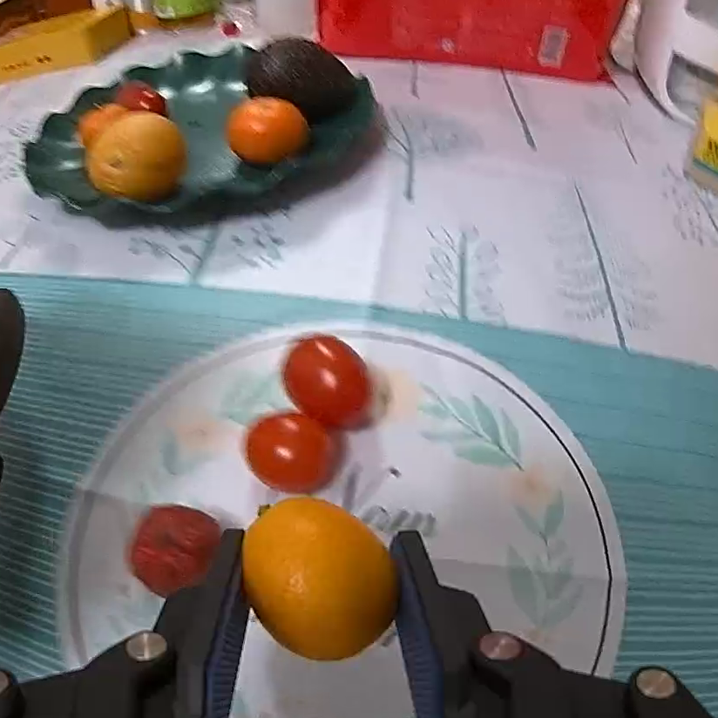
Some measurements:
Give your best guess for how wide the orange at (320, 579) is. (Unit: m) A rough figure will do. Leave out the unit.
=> 0.03
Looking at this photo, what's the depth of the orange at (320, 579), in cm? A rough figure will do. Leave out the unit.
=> 9
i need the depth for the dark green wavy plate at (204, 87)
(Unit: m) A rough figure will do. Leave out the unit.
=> 0.37
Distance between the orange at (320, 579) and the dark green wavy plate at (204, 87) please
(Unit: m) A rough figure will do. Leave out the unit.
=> 0.41
